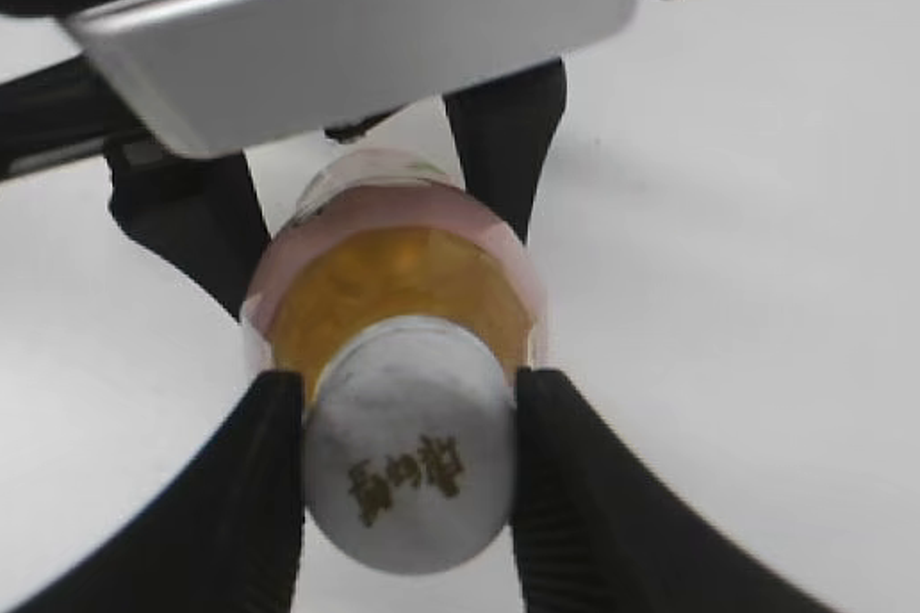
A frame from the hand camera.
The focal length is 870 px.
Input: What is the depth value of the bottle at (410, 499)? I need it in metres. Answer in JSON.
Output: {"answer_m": 0.10}
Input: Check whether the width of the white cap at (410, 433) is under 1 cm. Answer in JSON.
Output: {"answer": false}
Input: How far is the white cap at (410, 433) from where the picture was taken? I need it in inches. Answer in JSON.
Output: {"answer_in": 4}
